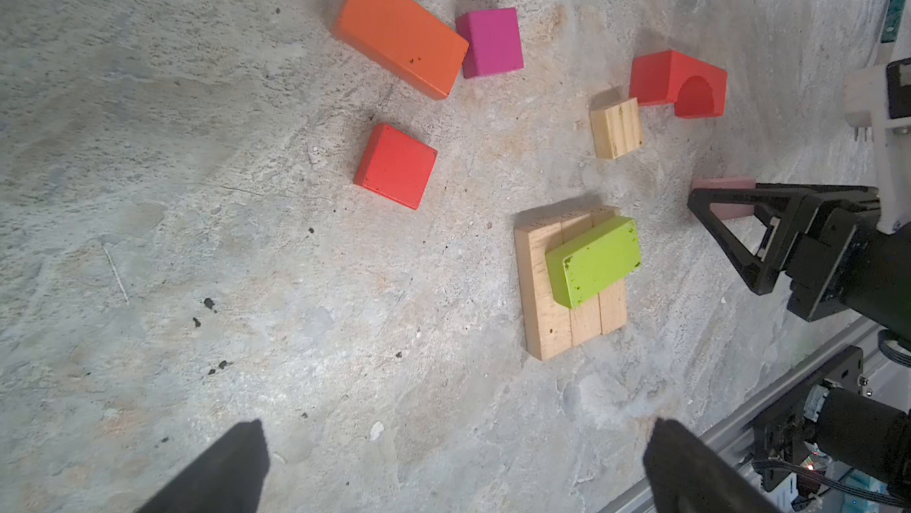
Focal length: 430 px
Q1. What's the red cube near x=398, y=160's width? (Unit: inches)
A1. Around 1.3in.

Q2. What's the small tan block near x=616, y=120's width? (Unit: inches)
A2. Around 1.3in.

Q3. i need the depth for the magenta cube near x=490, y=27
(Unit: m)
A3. Around 0.223m.

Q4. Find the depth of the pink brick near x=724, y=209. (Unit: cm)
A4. Around 32.8cm.

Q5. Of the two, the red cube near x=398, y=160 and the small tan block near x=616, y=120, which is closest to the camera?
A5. The red cube.

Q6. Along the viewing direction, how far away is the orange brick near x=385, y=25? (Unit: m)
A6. Around 0.197m.

